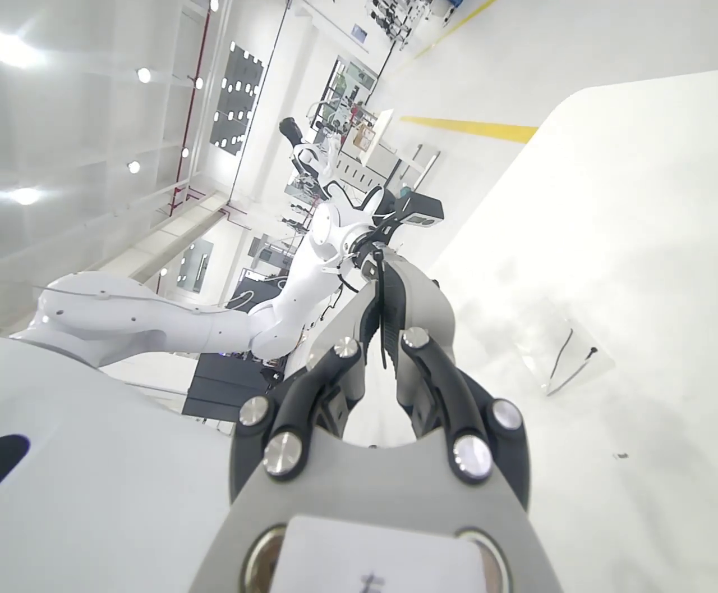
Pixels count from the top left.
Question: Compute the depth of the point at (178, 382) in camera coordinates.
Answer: ~15.7 ft

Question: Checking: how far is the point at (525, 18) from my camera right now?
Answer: ~7.3 ft

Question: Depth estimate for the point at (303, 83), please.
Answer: ~18.9 ft

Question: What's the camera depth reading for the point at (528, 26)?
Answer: ~6.9 ft

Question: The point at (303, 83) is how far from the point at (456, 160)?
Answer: ~18.0 ft

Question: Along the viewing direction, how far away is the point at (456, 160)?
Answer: ~7.5 ft

